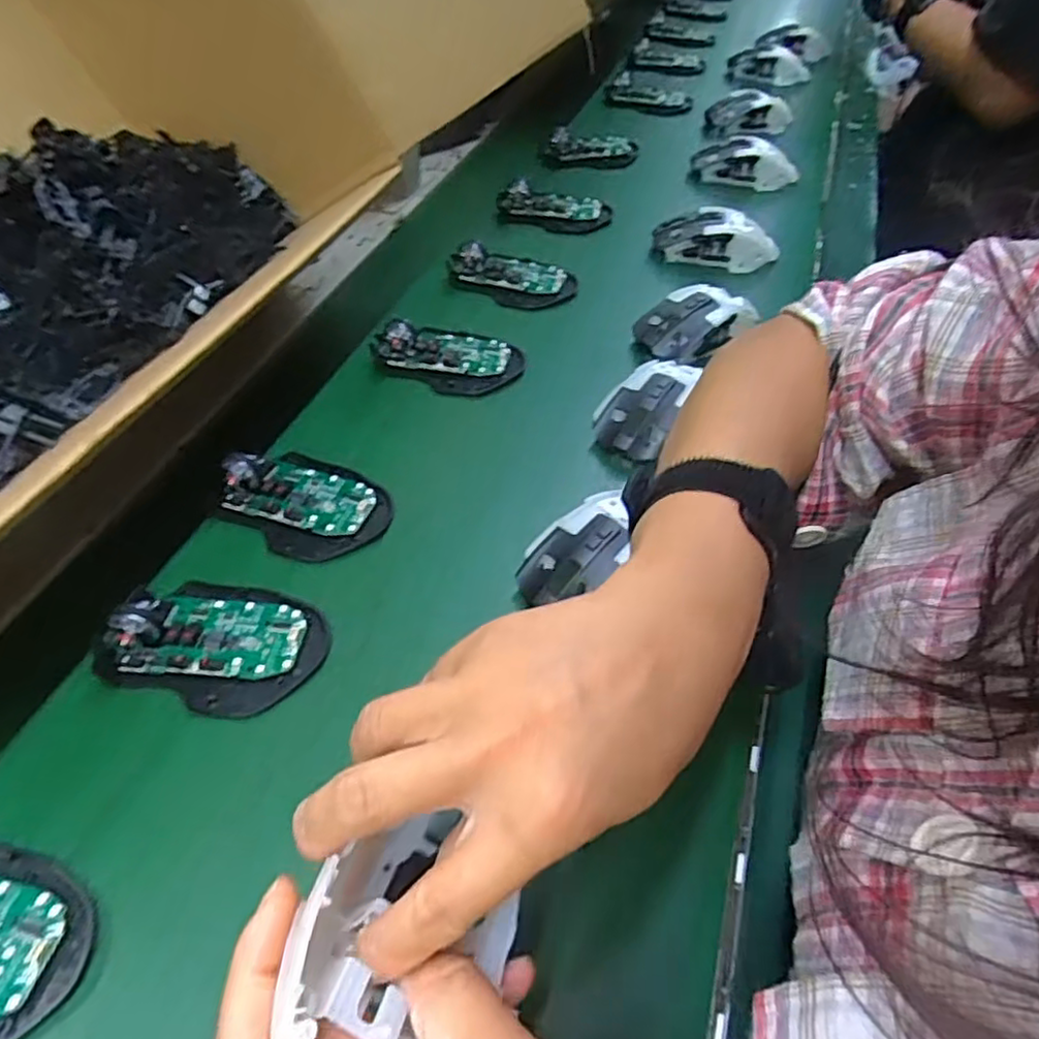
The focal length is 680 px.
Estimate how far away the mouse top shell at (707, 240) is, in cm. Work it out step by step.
Endpoints: (653, 231), (779, 253)
Physical size ≈ 12.1 cm
Size in the image = sqrt((779 - 653)^2 + (253 - 231)^2) = 128 px
Depth = focal length * physical size / size in the image = 680 * 12.1 / 128 = 64.3 cm
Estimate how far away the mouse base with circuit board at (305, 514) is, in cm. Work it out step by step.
Endpoints: (221, 469), (392, 518)
Physical size ≈ 11.0 cm
Size in the image = sqrt((392 - 221)^2 + (518 - 469)^2) = 178 px
Depth = focal length * physical size / size in the image = 680 * 11.0 / 178 = 42.0 cm
